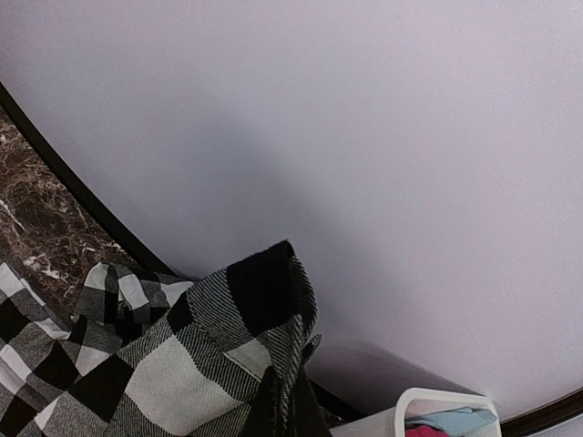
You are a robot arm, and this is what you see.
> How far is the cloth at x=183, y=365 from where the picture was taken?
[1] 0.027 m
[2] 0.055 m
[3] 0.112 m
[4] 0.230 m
[3] 0.112 m
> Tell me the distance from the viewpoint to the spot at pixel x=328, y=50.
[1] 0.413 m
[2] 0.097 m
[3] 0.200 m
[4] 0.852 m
[3] 0.200 m
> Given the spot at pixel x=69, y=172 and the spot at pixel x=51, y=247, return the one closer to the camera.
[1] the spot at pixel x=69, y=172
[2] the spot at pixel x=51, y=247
[2] the spot at pixel x=51, y=247
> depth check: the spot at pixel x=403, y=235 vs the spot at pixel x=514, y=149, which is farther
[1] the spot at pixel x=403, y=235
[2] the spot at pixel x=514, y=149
[1] the spot at pixel x=403, y=235
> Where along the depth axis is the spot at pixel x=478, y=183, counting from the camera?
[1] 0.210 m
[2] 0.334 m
[1] 0.210 m
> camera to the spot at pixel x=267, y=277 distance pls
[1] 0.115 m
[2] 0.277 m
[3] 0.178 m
[1] 0.115 m
